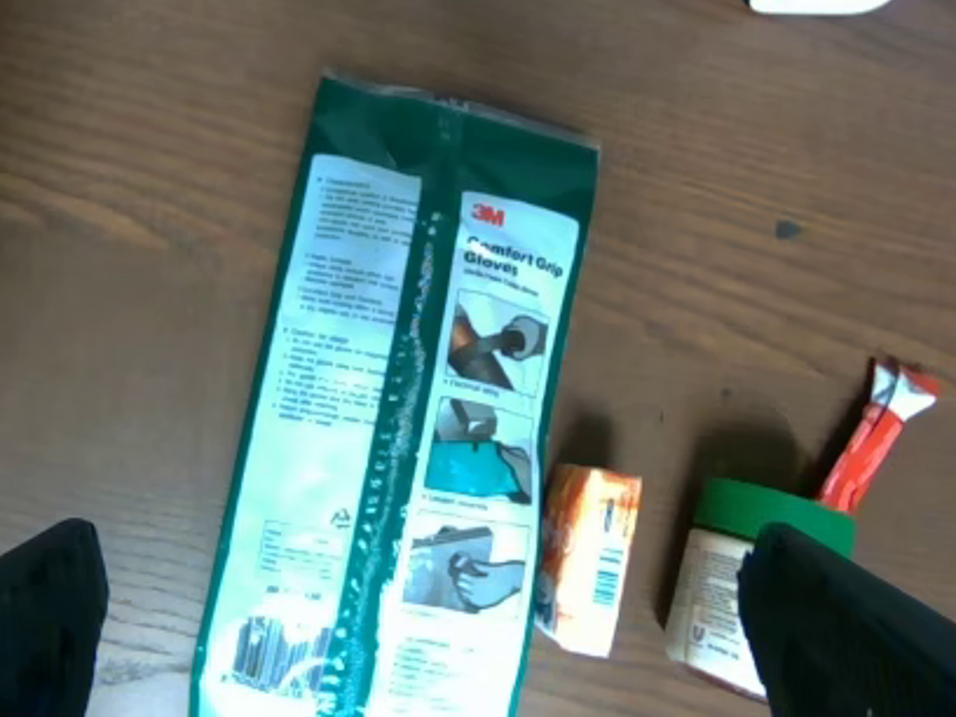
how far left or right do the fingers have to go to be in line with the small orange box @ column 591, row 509 Right: 7.4 cm
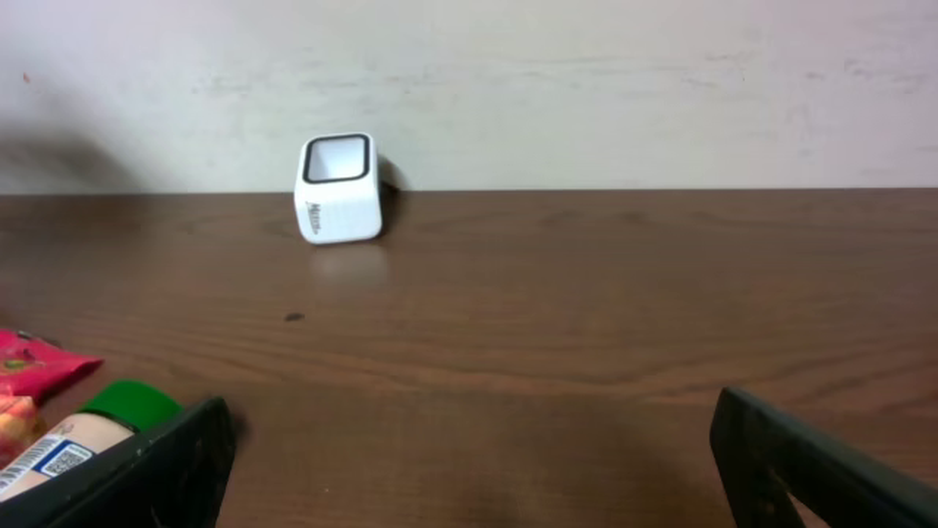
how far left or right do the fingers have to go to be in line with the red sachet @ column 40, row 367 Left: 31.4 cm
